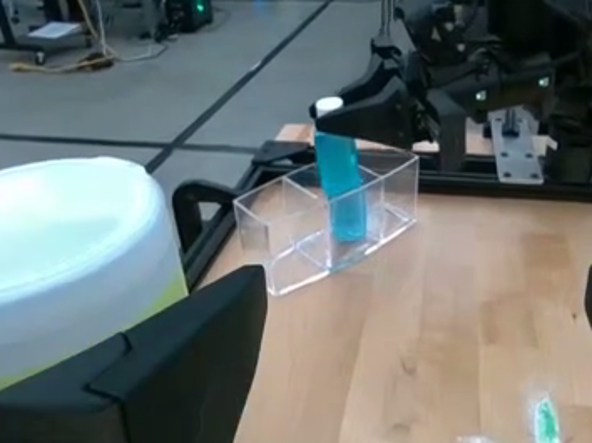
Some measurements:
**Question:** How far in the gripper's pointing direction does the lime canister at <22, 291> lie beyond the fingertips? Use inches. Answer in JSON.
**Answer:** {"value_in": 2.0}

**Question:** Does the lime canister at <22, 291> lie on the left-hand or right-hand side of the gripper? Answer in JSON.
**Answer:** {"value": "left"}

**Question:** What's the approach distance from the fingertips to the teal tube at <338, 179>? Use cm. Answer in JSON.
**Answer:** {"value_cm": 36.9}

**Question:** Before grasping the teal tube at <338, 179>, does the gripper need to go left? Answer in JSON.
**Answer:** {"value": true}

